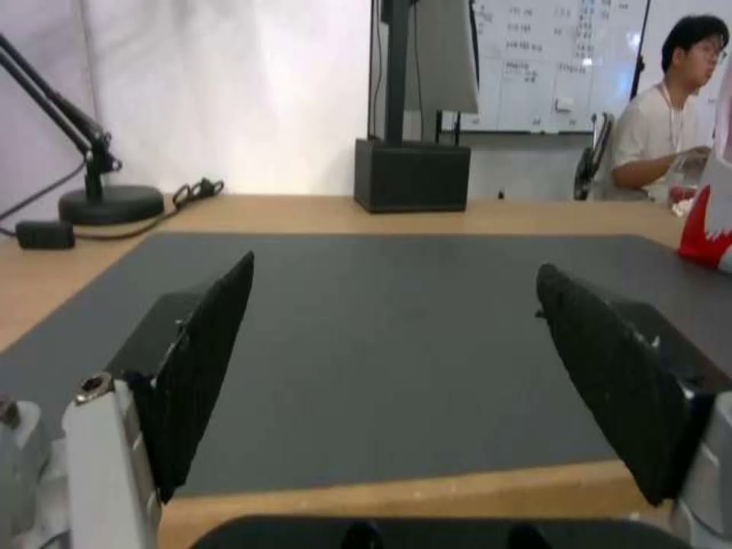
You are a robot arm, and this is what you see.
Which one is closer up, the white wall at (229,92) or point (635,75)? The white wall at (229,92)
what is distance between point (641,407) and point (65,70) 91.1 cm
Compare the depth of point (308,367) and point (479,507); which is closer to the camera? Point (479,507)
